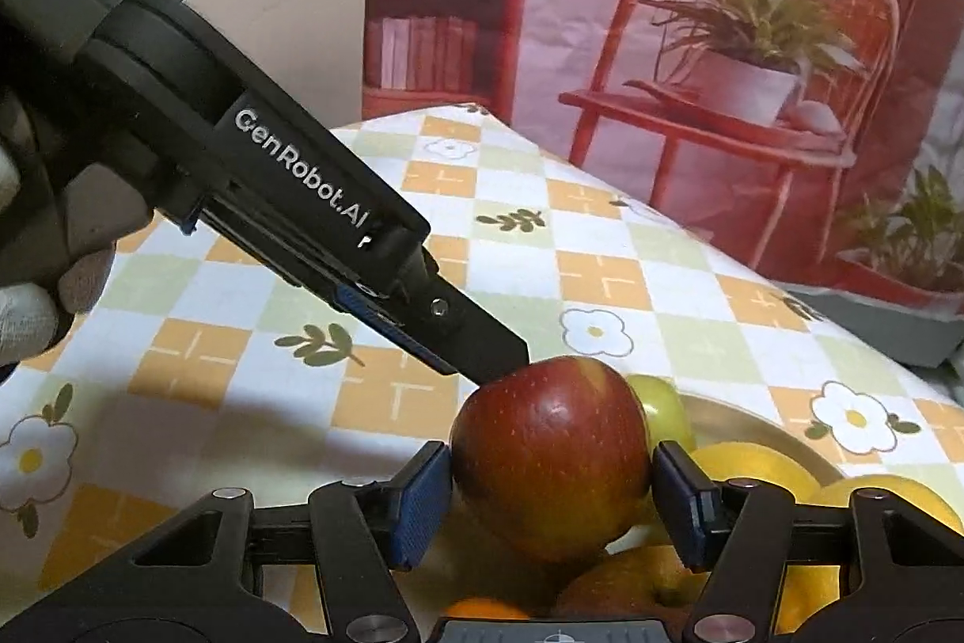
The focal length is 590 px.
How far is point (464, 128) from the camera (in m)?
0.533
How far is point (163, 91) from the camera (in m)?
0.086
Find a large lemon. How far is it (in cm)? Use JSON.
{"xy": [726, 459], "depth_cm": 19.2}
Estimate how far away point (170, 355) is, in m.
0.257
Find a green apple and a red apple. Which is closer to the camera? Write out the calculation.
Green apple: pixel (665, 395), depth ≈ 22.2 cm
Red apple: pixel (550, 463), depth ≈ 12.2 cm
Depths: 12.2 < 22.2
Closer to the camera: red apple
